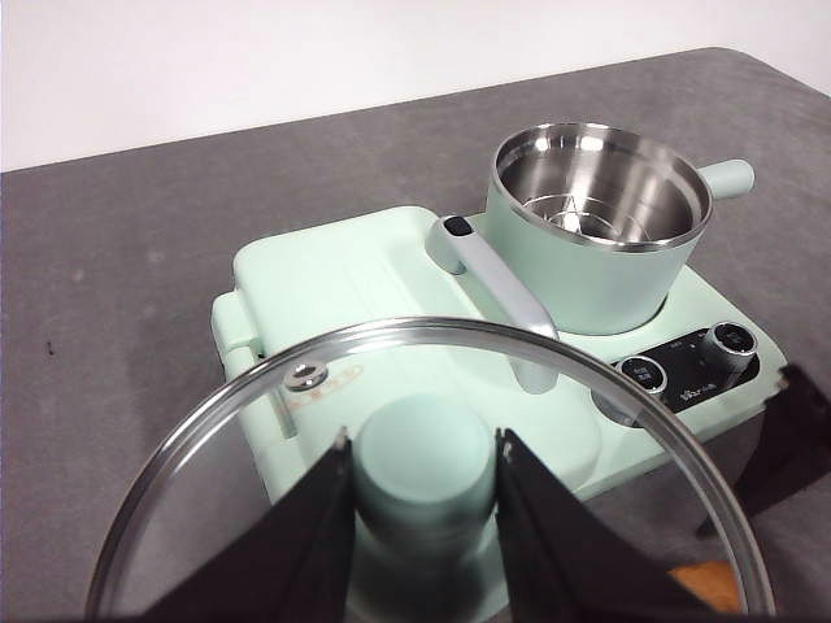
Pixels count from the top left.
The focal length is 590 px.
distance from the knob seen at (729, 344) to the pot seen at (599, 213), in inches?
5.9
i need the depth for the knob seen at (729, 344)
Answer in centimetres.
41.6
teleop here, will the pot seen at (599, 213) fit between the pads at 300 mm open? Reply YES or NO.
YES.
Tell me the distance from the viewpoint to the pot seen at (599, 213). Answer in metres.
0.497
